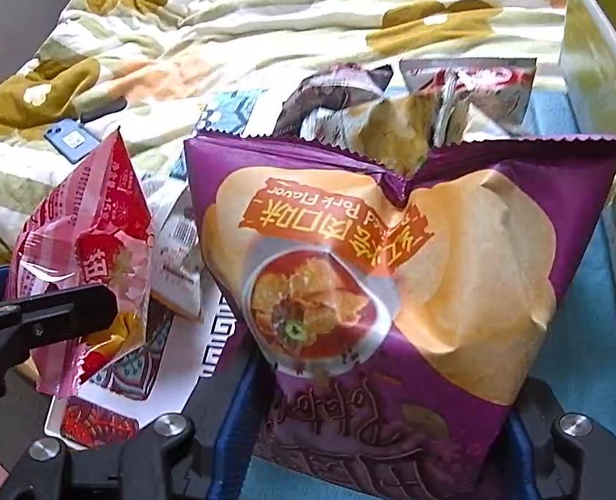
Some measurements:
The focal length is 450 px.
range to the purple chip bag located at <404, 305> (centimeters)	9
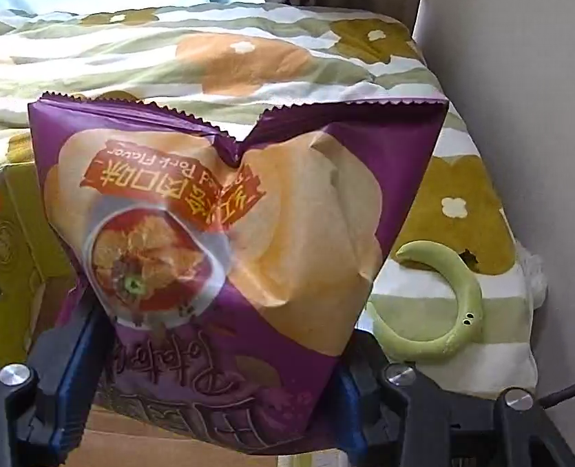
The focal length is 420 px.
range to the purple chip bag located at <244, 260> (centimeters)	9
